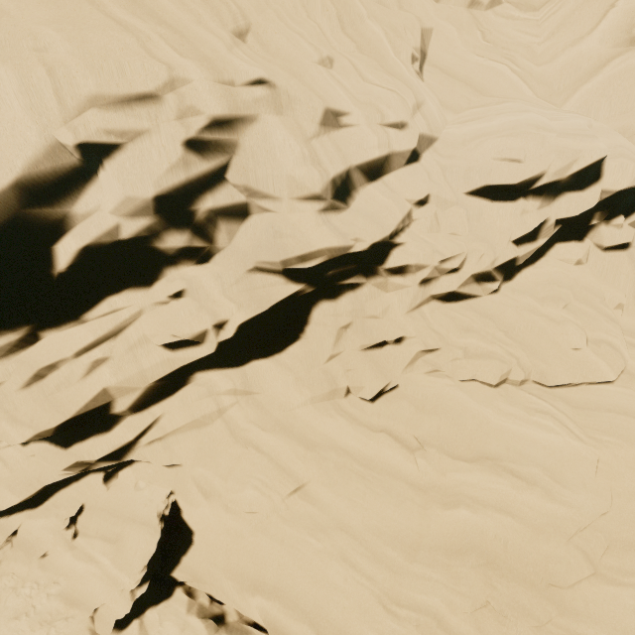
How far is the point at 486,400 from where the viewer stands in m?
10.6

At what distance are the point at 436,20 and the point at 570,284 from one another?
36.5 feet

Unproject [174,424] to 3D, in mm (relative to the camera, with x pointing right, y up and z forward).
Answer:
(-4632, -3446, 10258)

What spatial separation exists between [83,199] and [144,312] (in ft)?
10.3

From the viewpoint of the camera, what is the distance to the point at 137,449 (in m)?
10.5

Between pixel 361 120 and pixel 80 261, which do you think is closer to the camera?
pixel 80 261

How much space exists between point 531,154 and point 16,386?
16.0m

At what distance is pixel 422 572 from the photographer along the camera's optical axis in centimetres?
896

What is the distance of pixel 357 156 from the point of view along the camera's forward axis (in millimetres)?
8945

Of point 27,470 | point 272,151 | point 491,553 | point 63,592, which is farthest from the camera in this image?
point 27,470

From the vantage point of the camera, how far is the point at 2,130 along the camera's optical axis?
622 cm

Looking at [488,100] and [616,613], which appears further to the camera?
[488,100]

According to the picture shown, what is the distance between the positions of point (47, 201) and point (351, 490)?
11299 millimetres

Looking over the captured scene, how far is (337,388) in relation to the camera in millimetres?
11086

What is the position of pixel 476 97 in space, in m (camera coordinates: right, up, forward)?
(5.78, 7.97, 11.52)

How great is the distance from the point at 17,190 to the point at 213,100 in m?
4.45

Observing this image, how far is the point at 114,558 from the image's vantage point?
9.92 m

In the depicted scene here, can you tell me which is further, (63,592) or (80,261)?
(63,592)

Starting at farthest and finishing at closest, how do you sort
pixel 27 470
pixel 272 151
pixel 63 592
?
pixel 27 470 → pixel 63 592 → pixel 272 151

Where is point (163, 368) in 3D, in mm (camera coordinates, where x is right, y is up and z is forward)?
(-4662, -1544, 9594)

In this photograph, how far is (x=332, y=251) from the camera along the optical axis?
8.72m

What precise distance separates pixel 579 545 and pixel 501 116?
12802 millimetres

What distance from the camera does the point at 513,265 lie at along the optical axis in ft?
37.2
